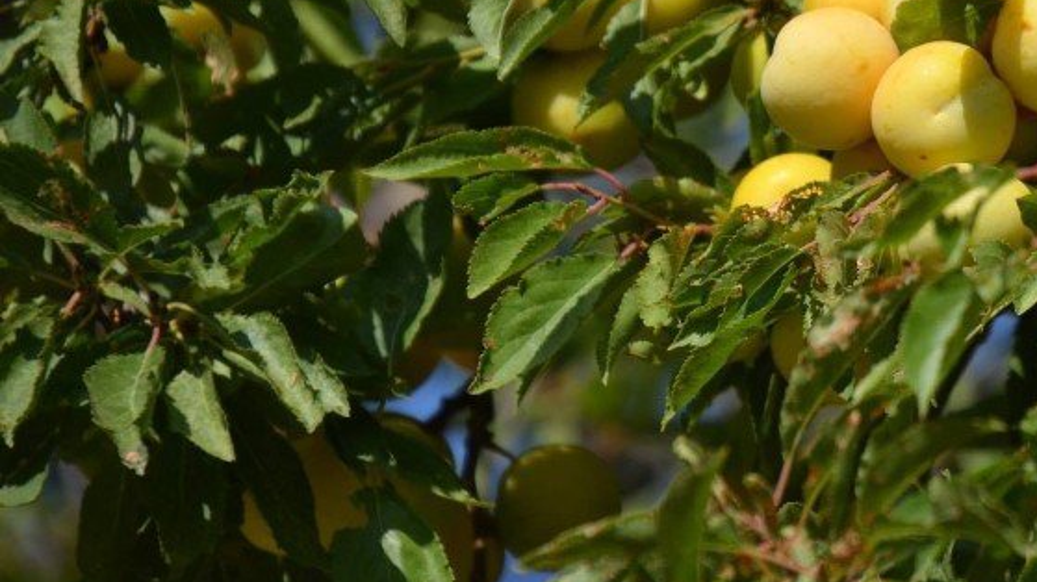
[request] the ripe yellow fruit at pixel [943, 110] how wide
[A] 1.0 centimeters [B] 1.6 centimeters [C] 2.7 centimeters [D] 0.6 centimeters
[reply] C
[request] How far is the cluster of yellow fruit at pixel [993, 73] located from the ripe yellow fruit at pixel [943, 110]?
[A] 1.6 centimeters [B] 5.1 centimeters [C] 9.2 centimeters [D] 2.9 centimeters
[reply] A
